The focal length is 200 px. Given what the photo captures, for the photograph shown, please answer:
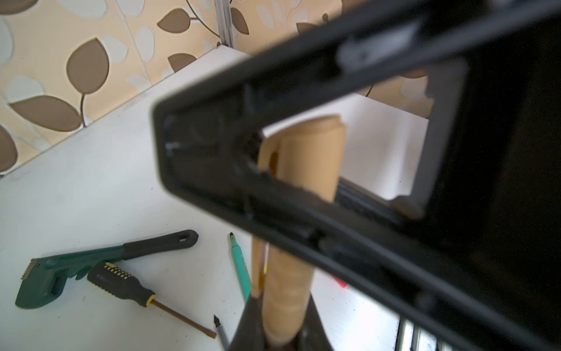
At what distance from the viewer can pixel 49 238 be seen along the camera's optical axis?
1.021 feet

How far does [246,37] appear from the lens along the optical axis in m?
0.701

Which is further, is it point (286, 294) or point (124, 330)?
point (124, 330)

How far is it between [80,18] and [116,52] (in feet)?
0.245

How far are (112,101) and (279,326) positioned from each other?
64.8 cm

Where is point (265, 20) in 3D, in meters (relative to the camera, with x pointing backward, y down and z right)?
(-0.627, -0.463, -0.048)

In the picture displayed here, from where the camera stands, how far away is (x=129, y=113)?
1.574 feet

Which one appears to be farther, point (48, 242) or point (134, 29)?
point (134, 29)

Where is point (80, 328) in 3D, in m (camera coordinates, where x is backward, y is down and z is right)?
(-0.250, 0.183, -0.256)

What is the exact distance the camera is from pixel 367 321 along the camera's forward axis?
0.875 ft

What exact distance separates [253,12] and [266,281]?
0.777m

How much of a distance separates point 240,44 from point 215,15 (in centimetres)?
11.1

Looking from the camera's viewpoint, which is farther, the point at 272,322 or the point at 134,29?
the point at 134,29

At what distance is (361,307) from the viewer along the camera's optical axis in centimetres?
27.5

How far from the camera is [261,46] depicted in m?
0.693

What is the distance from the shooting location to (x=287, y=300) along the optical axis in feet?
0.197

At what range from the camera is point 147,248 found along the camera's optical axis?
0.291 metres
